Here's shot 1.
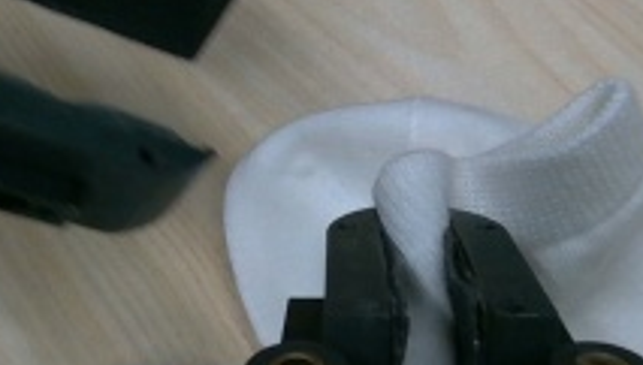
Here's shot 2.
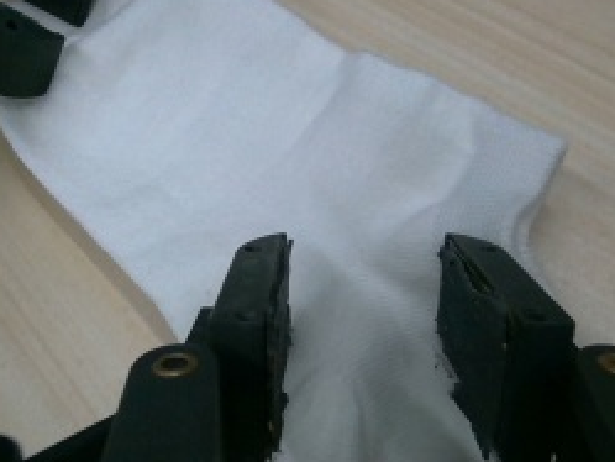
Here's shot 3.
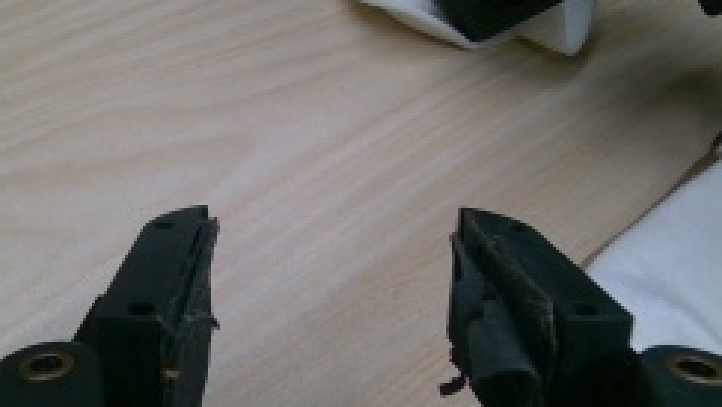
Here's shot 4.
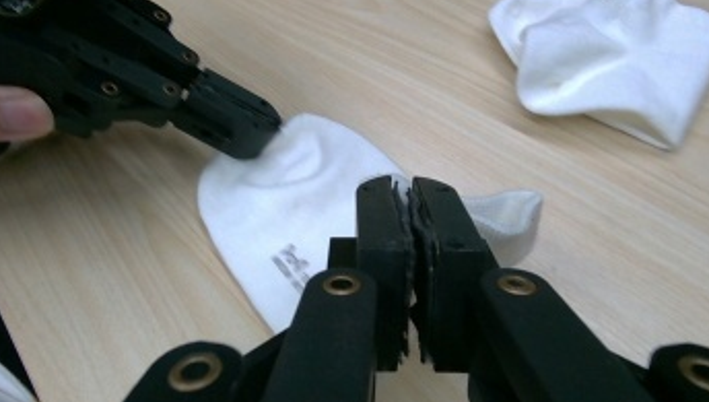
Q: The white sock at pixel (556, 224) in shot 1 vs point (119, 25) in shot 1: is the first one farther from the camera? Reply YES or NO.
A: NO
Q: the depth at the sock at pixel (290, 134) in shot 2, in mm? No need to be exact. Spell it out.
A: One hundred twenty-nine millimetres
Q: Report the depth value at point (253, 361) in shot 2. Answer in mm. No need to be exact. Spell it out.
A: Sixty-eight millimetres
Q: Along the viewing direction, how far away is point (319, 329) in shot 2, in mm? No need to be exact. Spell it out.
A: Ninety-seven millimetres
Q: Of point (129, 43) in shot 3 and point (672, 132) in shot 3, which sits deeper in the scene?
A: Point (672, 132) in shot 3
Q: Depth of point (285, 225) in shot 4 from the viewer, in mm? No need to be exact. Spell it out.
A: One hundred eighty-seven millimetres
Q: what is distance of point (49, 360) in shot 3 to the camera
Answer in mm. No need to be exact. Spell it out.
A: Sixty-five millimetres
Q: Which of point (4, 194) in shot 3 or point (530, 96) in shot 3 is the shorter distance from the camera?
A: Point (4, 194) in shot 3
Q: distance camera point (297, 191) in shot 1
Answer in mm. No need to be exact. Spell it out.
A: One hundred thirty-three millimetres
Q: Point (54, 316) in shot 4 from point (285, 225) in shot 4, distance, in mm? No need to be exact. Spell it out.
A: One hundred two millimetres
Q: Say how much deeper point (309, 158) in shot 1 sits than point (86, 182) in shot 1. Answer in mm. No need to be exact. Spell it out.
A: Thirty-one millimetres
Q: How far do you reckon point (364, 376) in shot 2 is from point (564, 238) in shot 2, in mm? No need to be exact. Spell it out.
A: Fifty-nine millimetres
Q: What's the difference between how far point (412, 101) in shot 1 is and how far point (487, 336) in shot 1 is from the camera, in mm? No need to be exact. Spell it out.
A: Seventy-five millimetres
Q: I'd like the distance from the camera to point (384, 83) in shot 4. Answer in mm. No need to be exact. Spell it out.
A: Two hundred twenty-seven millimetres
